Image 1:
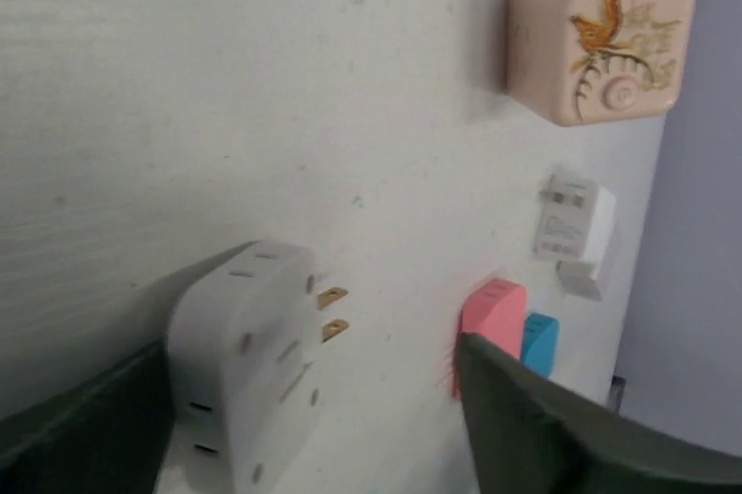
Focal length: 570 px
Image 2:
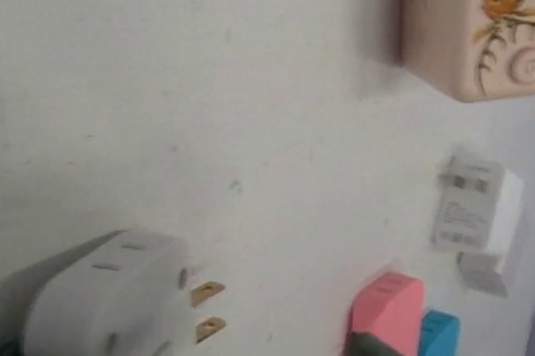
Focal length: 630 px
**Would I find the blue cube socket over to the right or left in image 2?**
Right.

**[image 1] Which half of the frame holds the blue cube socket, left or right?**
Right.

